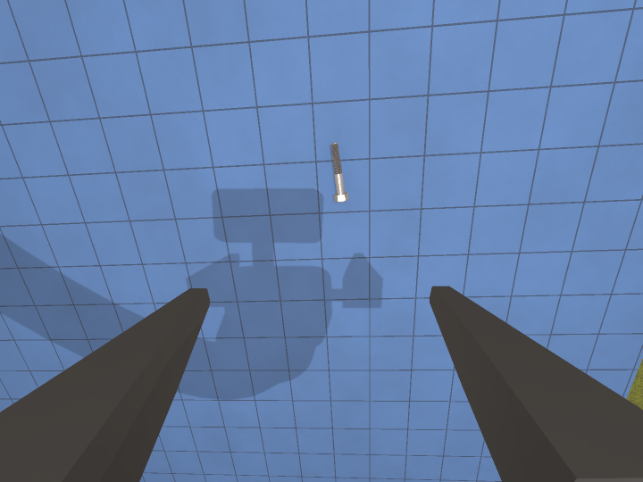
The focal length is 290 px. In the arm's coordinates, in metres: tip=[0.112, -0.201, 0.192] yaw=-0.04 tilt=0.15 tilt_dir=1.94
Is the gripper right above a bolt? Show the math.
Bolt: at (338, 176)
Going straight down, the gripper lands at: (329, 213)
Offset right in the picture ~ 0.007 m
Offset up in the picture ~ 0.029 m
Picture right, in the arm's axes = (cos(yaw), sin(yaw)) = (cos(-0.04), sin(-0.04)) = (0.999, -0.040)
Picture up, in the arm's axes = (-sin(yaw), cos(yaw)) = (0.040, 0.999)
Move = offset right * picture right + offset up * picture up = 0.007 * (0.999, -0.040) + 0.029 * (0.040, 0.999) = (0.008, 0.029) m
Target = tip + move = (0.112, -0.201) + (0.008, 0.029) = (0.120, -0.172) m
Length of the move = sqrt(0.008**2 + 0.029**2) = 0.030 m
Lined up (within 0.02 m)? 0.030 >= 0.02, so no
